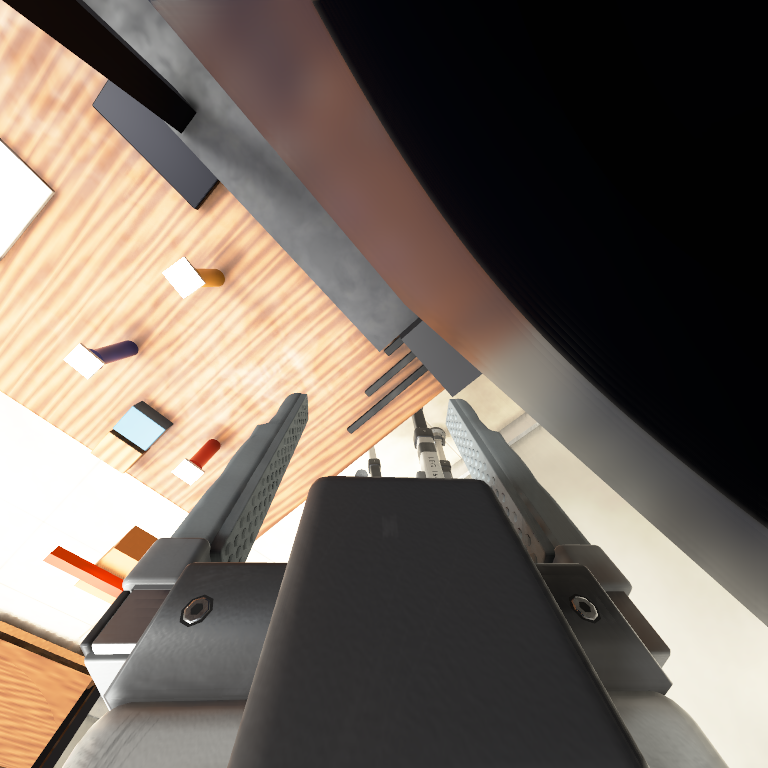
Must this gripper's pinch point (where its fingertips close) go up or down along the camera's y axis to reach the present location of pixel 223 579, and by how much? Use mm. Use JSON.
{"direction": "down", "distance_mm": 21}

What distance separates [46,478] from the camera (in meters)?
1.375

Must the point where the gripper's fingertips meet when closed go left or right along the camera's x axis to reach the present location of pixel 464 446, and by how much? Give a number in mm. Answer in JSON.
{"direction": "right", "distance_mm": 42}

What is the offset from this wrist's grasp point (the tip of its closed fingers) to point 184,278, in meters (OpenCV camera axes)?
(-0.232, -0.139, 0.170)

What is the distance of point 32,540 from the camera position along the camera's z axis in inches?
59.26

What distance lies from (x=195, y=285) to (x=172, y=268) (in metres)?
0.029

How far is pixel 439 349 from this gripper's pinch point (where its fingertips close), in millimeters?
261

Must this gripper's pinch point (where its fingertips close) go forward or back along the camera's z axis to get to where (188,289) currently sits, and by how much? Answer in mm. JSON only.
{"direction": "forward", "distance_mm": 174}

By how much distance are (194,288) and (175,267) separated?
2.8 centimetres

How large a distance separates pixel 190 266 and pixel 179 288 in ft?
0.100

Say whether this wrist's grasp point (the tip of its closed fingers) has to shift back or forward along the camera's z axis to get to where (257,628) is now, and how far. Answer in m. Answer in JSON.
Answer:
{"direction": "back", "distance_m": 0.122}

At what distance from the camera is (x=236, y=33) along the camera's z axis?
2.9 cm

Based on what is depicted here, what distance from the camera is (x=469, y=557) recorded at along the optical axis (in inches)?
1.39

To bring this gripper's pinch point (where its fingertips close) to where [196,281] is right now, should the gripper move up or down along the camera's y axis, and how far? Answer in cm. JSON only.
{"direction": "up", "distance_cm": 13.6}

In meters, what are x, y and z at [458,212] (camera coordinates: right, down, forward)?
(0.008, -0.019, 0.031)

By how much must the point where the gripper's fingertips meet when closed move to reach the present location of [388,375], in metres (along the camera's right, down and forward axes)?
(0.010, -0.028, 0.291)

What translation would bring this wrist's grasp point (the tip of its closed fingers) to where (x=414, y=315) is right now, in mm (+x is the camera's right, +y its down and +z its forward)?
(48, -116, 256)

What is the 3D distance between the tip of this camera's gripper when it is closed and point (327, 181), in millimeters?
124

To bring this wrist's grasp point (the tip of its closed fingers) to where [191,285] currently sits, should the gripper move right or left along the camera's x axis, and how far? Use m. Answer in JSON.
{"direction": "left", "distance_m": 0.226}

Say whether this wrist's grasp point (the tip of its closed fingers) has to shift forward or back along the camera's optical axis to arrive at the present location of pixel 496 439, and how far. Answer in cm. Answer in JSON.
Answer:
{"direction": "back", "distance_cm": 4.3}
